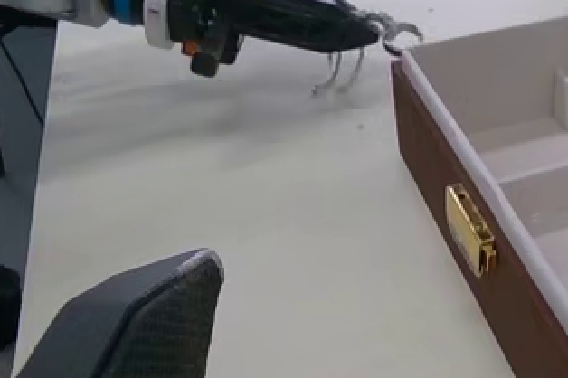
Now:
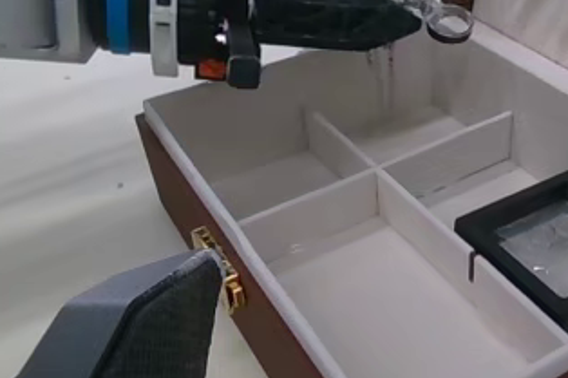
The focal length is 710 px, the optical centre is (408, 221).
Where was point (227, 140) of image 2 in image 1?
[476, 95]
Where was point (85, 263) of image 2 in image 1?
[326, 200]
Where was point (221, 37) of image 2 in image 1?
moved
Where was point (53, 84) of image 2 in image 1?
hidden
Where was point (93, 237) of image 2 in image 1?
[333, 176]
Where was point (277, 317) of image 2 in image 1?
[536, 290]
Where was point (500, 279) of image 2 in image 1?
out of view
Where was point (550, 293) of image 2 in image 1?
out of view
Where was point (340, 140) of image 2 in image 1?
out of view
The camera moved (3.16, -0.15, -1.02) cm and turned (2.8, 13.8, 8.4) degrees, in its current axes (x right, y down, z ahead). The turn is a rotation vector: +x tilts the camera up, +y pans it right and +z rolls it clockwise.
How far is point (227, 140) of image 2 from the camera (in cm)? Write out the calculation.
In image 1: (476, 95)
Lens distortion: small
With the camera's turn undone = (476, 95) rotated by (-2.8, -13.8, -8.4) degrees = (288, 134)
Parallax in x = 288 - 227 = 61 px
Pixels from centre = 288 - 408 = -120 px
Depth = (focal length × move right - pixels from centre × move ahead) / parallax = (710 × 3.16 - (-120) × (-1.02)) / 61 = (2243.6 - 122.4) / 61 = 2121.2 / 61 = 34.8 cm
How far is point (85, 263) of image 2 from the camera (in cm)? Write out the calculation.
In image 1: (326, 200)
Lens distortion: small
With the camera's turn undone = (326, 200) rotated by (-2.8, -13.8, -8.4) degrees = (145, 261)
Parallax in x = 145 - 85 = 60 px
Pixels from centre = 145 - 408 = -263 px
Depth = (focal length × move right - pixels from centre × move ahead) / parallax = (710 × 3.16 - (-263) × (-1.02)) / 60 = (2243.6 - 268.26) / 60 = 1975.34 / 60 = 32.9 cm
